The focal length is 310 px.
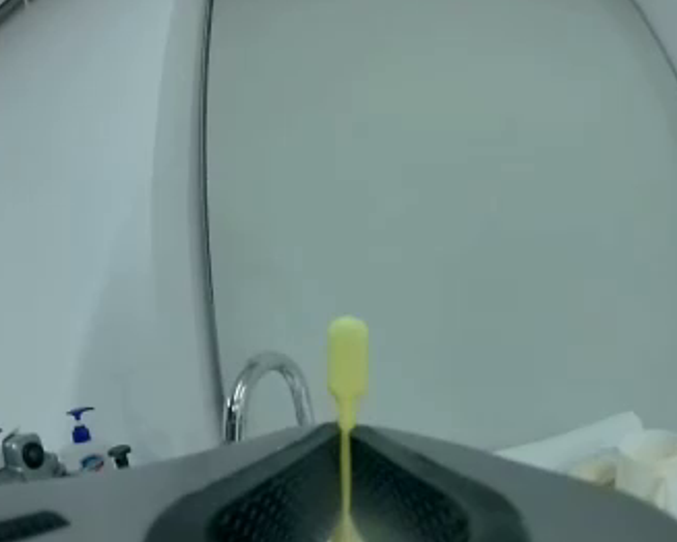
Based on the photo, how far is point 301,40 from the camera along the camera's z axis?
740mm

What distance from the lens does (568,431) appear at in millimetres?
551

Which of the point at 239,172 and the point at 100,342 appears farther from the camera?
the point at 239,172

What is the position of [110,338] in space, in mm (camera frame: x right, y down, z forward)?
(-437, 126, 524)

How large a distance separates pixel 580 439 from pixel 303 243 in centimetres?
62.1

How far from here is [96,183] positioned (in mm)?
579

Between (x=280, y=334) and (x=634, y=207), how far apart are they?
2.982 ft

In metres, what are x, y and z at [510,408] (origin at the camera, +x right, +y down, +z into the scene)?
(0.361, 0.292, 0.571)

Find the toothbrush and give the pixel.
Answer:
(342, 472)

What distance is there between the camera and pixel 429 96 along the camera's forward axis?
0.677 meters

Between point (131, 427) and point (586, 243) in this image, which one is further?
point (586, 243)

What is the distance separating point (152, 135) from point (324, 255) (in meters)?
0.435

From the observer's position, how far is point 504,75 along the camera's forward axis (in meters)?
0.666

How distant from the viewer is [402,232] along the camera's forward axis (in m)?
0.640

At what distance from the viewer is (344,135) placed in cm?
68.3

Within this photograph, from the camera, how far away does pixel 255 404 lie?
0.621 meters

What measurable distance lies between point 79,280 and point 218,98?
0.550 m
